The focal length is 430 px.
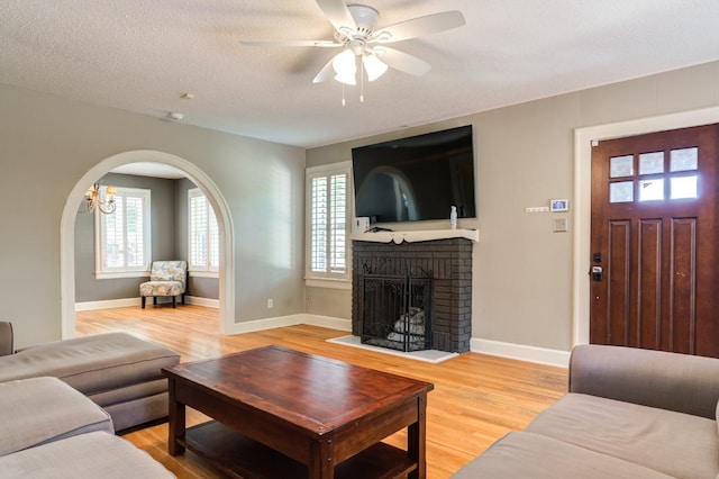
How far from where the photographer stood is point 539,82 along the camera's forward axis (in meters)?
3.75

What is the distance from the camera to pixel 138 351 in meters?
2.69

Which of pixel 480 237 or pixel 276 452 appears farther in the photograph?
pixel 480 237

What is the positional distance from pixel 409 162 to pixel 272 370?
11.0 feet

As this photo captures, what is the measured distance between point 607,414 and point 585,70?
112 inches

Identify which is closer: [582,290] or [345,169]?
[582,290]

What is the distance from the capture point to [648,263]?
3537 mm

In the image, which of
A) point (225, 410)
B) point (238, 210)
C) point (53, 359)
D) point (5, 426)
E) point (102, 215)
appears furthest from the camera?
point (102, 215)

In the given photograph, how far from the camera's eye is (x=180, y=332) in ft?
18.6

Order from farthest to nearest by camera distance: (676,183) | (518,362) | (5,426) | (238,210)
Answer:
(238,210), (518,362), (676,183), (5,426)

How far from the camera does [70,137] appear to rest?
165 inches

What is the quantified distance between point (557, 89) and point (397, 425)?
3.39m

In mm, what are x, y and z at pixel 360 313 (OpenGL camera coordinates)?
(7, -915, -5344)

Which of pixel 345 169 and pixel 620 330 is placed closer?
pixel 620 330

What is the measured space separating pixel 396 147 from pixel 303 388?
3.71 metres

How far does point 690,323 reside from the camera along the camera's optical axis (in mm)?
3346

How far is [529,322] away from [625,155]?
5.69 ft

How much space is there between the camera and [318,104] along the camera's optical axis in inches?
170

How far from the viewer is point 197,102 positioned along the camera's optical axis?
14.1 feet

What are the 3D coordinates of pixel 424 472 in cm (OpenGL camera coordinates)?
(30, -109, -202)

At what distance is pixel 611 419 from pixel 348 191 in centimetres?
454

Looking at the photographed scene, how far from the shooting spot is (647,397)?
1812mm

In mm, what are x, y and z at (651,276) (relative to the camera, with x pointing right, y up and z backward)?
(2394, -300, -3527)
